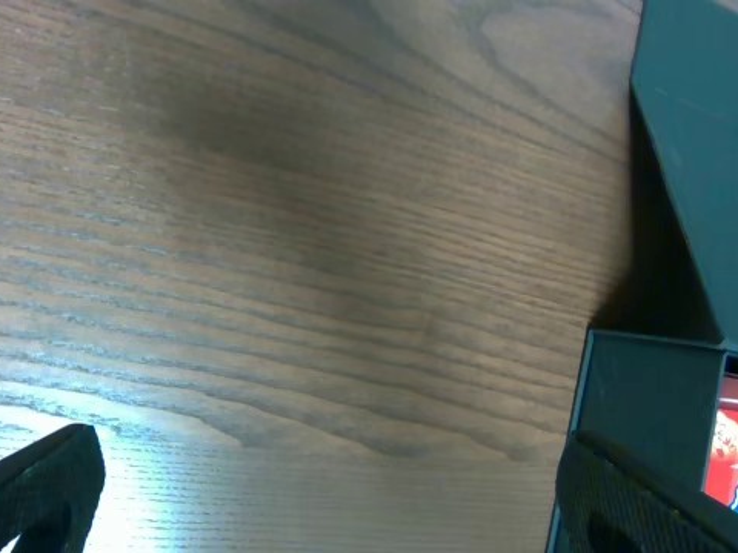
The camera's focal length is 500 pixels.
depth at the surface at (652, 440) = 274 mm.
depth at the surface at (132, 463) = 227 mm.
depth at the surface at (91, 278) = 219 mm.
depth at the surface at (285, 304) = 254 mm.
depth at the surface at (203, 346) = 238 mm.
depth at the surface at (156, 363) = 230 mm.
